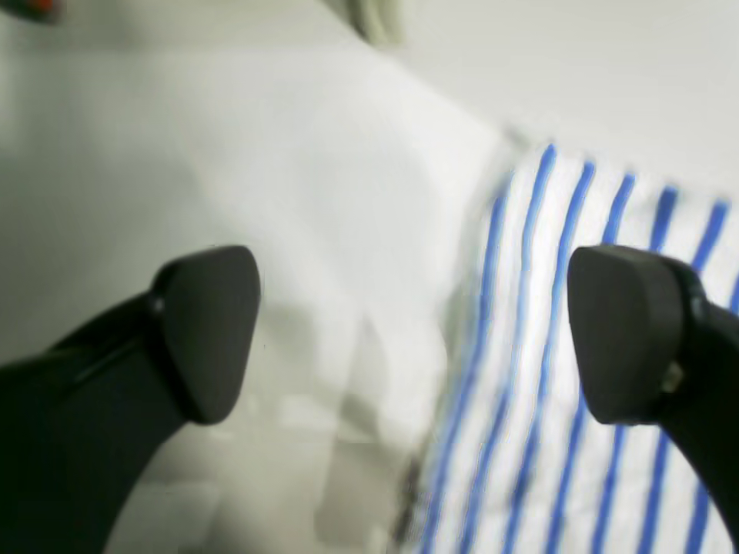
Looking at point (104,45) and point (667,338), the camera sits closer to point (667,338).
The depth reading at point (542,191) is 17.1 centimeters.
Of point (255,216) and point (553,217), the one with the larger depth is point (255,216).
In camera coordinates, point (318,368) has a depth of 19.1 centimeters.
